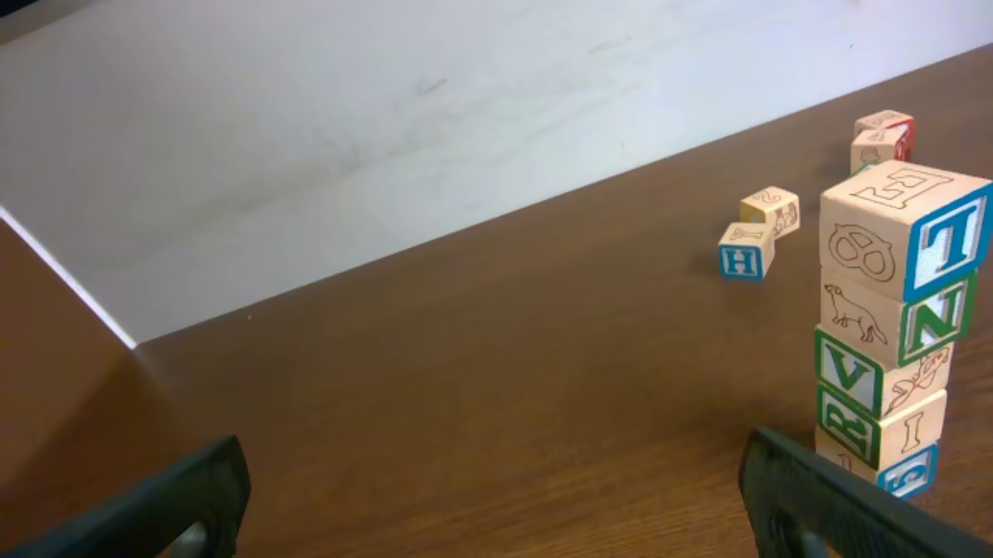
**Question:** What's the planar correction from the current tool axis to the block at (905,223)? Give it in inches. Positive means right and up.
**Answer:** [+4.6, +1.0]

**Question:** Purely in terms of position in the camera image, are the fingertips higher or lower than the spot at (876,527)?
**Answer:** higher

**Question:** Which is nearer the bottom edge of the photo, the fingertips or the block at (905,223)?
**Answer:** the fingertips

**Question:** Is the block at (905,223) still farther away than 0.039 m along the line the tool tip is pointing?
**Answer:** yes

